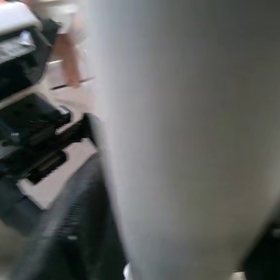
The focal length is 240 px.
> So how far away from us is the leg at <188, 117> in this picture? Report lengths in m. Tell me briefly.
It's about 0.046 metres away.
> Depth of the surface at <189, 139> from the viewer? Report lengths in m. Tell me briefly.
The camera is 0.049 metres from the surface at <189, 139>.
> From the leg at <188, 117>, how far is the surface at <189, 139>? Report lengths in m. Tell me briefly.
Somewhere around 0.005 metres.
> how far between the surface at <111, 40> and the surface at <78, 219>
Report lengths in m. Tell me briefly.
I'd say 0.044 metres.
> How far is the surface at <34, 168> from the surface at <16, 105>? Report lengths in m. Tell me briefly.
My estimate is 0.044 metres.
